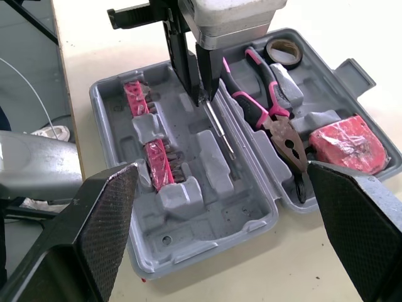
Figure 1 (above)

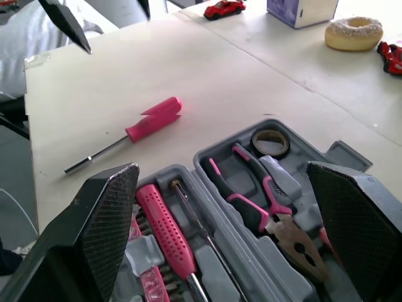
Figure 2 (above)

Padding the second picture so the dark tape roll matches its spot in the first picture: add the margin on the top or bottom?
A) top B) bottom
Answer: B
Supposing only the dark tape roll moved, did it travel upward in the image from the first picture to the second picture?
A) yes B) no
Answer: B
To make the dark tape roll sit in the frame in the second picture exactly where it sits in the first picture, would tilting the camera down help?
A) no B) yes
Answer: B
